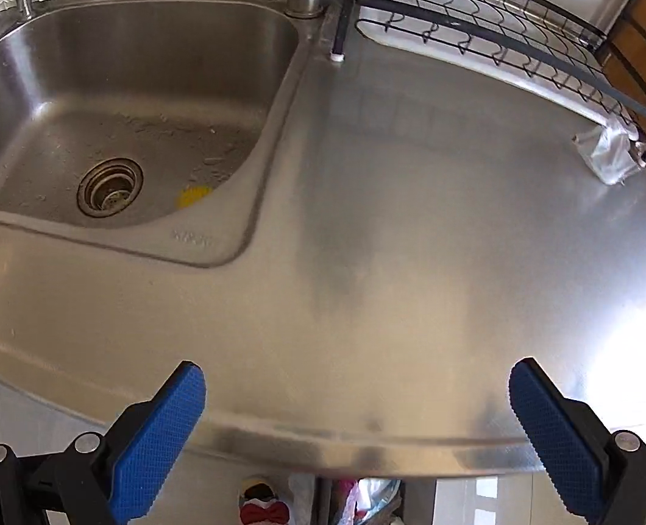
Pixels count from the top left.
<question>distance camera pixel (336, 343)
Reply in plain English.</question>
<answer>That's 195 millimeters.</answer>
<question>the depth at pixel (350, 249)? Reply in plain English.</question>
<answer>Around 223 millimeters.</answer>
<question>Which is at less depth: pixel (498, 429) or pixel (484, 324)? Reply in plain English.</question>
<answer>Pixel (498, 429) is in front.</answer>
<question>Checking: how far is pixel (482, 251) from pixel (484, 324)? Reply in plain English.</question>
<answer>It comes to 52 millimeters.</answer>
<question>Work out how far pixel (482, 251) is from the camera's viewpoint. Reply in plain English.</question>
<answer>Depth: 235 millimeters.</answer>
<question>From the camera, how far is pixel (320, 280)? Reply in plain English.</question>
<answer>Looks like 211 millimeters.</answer>
<question>Depth to pixel (60, 149), please. Reply in plain English.</question>
<answer>Roughly 503 millimeters.</answer>
<question>What distance separates pixel (498, 429) from pixel (320, 280)? Reply in plain English.</question>
<answer>Estimated: 133 millimeters.</answer>
